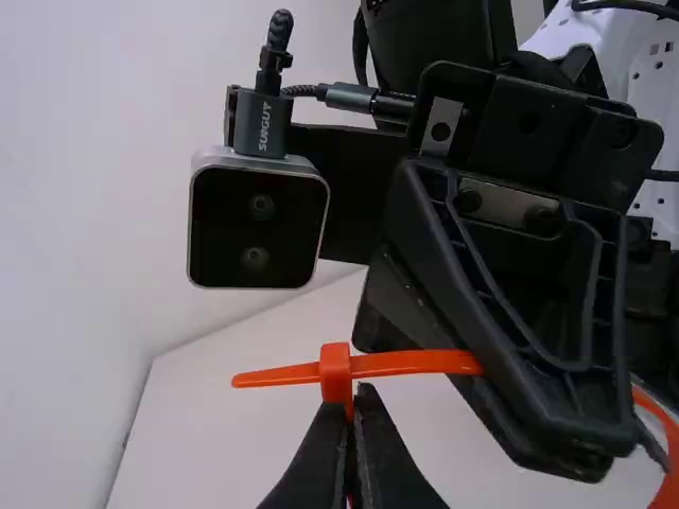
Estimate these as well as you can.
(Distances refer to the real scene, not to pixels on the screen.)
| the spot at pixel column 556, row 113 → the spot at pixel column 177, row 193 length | 79.8 cm. |
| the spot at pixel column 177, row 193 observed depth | 80.8 cm. |
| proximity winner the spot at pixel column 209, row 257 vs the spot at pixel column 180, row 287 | The spot at pixel column 209, row 257. |
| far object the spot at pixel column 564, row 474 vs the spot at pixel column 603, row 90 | The spot at pixel column 603, row 90. |
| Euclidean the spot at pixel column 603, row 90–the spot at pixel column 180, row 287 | 83.0 cm. |
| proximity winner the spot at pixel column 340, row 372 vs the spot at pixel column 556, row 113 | The spot at pixel column 340, row 372. |
